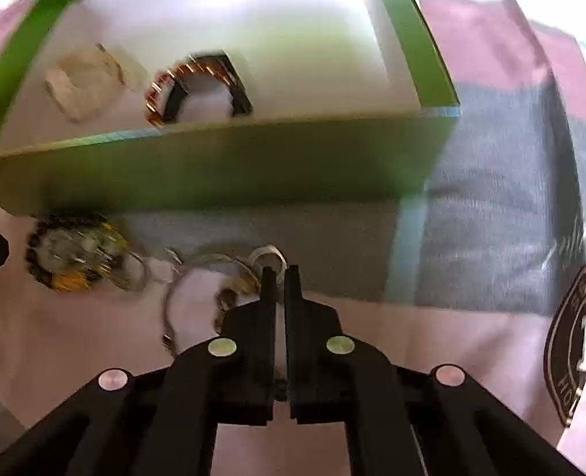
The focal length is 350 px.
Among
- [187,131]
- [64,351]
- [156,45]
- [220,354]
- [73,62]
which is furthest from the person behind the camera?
[156,45]

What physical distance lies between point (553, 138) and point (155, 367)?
0.266 metres

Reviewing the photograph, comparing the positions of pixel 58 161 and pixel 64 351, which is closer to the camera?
pixel 58 161

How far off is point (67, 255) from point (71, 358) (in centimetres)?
6.1

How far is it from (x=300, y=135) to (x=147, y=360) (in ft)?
0.432

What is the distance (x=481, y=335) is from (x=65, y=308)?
225 mm

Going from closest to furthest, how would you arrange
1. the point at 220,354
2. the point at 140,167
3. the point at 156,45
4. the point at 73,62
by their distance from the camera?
1. the point at 220,354
2. the point at 140,167
3. the point at 73,62
4. the point at 156,45

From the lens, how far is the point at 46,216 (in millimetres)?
190

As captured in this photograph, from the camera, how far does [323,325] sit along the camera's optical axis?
0.094m

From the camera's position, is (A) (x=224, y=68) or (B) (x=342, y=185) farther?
(A) (x=224, y=68)

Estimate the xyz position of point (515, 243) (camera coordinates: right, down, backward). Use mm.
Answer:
(123, 7, -168)

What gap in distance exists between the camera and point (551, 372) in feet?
0.459

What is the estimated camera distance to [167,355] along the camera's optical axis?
0.162 m

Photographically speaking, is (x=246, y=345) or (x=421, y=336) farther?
(x=421, y=336)

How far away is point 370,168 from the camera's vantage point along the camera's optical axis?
151mm

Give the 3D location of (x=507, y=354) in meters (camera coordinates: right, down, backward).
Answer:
(0.109, 0.063, -0.150)

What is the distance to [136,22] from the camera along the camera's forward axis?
0.822 ft

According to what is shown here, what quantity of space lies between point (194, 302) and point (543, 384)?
19.0 centimetres

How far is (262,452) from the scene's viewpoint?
144mm

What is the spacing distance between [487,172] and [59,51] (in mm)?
342

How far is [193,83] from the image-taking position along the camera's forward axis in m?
0.195

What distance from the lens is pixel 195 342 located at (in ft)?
0.539

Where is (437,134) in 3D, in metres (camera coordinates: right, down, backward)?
(0.058, -0.040, -0.128)
